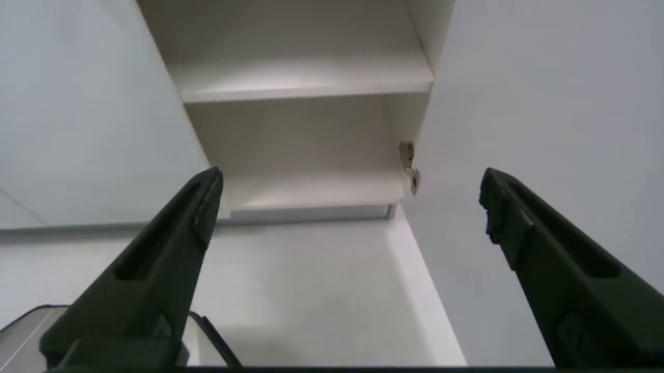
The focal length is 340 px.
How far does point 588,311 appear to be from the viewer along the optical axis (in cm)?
7.2

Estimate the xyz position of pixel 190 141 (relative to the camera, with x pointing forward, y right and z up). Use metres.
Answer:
(0.533, -0.219, 0.073)

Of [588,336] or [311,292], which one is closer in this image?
[588,336]

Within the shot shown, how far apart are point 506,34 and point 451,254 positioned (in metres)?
0.31

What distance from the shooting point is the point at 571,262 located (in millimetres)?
80

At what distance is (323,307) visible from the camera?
2.257 feet

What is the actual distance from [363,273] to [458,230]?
0.30 meters

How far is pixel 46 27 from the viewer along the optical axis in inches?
15.06

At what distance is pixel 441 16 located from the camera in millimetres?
437

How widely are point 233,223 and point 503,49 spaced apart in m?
0.66

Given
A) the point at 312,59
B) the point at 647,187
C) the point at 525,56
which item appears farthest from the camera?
the point at 312,59

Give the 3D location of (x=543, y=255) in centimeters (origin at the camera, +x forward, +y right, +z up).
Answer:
(9.0, 5.7, -1.8)

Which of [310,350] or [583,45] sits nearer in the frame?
[583,45]

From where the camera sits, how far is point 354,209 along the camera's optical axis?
78.0cm

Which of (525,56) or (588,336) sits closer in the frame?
(588,336)

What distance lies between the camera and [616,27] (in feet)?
0.69

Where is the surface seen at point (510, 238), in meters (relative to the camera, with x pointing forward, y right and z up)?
(0.105, 0.057, -0.016)

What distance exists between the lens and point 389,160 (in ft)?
2.42

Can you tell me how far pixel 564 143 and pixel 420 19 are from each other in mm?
349

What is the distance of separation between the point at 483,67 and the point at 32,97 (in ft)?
1.91

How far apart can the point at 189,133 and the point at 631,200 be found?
0.52m

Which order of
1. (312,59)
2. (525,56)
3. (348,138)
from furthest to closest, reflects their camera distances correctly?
(348,138)
(312,59)
(525,56)

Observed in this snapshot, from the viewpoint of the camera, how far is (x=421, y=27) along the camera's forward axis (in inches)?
20.56
